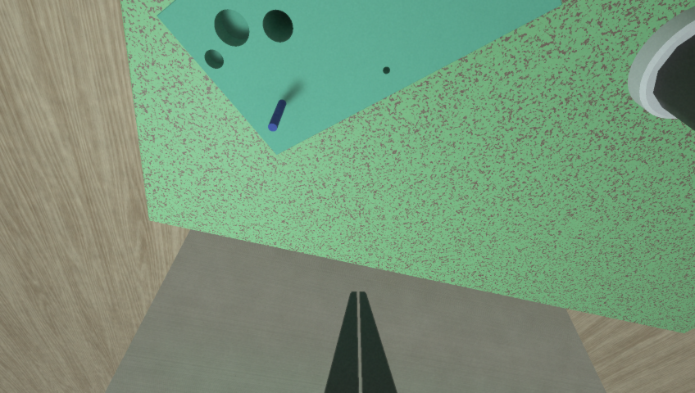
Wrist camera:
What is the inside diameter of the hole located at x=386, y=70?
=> 0.5 cm
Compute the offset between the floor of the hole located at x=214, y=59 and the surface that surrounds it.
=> 1.0 cm
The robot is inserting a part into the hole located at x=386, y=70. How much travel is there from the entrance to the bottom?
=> 0.6 cm
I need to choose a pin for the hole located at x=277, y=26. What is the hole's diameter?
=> 1.9 cm
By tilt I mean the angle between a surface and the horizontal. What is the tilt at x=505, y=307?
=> 90°
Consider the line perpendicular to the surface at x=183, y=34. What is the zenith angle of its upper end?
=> 0°
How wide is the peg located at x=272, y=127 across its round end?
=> 0.6 cm
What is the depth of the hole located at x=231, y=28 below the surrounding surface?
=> 1.5 cm
